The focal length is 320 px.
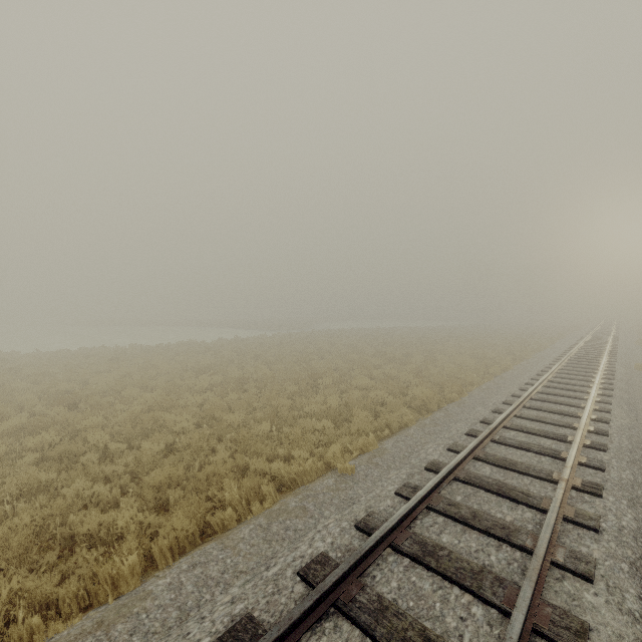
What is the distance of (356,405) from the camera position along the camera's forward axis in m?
10.4

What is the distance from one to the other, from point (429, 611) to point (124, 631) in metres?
3.08

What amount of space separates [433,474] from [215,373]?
38.2ft

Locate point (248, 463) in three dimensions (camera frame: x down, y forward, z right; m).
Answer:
(3.23, 7.25, -1.64)

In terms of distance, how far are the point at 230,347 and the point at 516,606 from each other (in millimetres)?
23285

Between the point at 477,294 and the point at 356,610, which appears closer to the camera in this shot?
the point at 356,610

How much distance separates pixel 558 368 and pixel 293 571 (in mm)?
16018

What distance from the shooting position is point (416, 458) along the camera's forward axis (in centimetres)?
657

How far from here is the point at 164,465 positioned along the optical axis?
6.83 metres

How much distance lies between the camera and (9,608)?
145 inches

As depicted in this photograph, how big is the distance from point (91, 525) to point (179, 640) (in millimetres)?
2946

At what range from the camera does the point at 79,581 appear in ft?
13.9

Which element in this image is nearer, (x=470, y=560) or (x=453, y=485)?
(x=470, y=560)

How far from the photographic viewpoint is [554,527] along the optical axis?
4223 millimetres

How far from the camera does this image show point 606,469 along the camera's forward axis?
19.8 ft

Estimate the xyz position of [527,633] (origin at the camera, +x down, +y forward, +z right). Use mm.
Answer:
(2894, 2973, 1909)

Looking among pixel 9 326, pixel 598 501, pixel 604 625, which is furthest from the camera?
pixel 9 326

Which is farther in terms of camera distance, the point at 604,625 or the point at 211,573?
the point at 211,573

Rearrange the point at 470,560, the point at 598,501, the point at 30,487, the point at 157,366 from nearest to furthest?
the point at 470,560 → the point at 598,501 → the point at 30,487 → the point at 157,366

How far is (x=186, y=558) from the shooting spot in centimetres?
427

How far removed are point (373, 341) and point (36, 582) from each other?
82.9 ft

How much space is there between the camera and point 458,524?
15.0 ft
